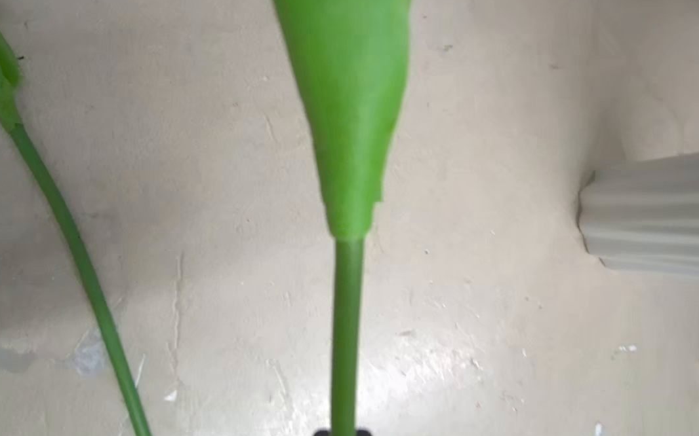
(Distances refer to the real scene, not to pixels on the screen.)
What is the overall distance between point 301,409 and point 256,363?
0.095 ft

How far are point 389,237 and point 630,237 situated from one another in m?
0.128

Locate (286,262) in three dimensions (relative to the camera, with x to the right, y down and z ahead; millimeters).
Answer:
(-28, 18, 193)

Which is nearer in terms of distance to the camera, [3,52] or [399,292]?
[3,52]

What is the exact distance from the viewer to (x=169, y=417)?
176 millimetres

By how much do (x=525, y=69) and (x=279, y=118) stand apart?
0.142 metres

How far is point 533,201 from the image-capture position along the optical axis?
243 millimetres

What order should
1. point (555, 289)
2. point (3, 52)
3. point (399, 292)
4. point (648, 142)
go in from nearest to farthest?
point (3, 52) → point (399, 292) → point (555, 289) → point (648, 142)

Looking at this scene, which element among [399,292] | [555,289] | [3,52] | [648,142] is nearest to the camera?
[3,52]

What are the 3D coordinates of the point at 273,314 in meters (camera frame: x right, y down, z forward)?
(-0.033, 0.039, 0.191)

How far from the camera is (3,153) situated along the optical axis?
0.156 m

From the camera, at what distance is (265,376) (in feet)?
0.623

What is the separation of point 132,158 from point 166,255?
0.124ft

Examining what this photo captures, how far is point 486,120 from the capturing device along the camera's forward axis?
0.232m

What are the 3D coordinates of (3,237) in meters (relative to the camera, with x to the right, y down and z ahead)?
(-0.123, 0.006, 0.157)

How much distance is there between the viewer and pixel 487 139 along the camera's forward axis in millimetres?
232

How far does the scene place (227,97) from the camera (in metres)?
0.185

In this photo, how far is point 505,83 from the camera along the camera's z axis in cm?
23.7

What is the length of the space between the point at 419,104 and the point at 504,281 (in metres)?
0.099

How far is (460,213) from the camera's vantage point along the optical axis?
22.6 centimetres

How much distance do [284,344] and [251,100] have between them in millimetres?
100

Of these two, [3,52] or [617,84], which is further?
[617,84]

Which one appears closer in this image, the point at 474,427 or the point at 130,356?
the point at 130,356
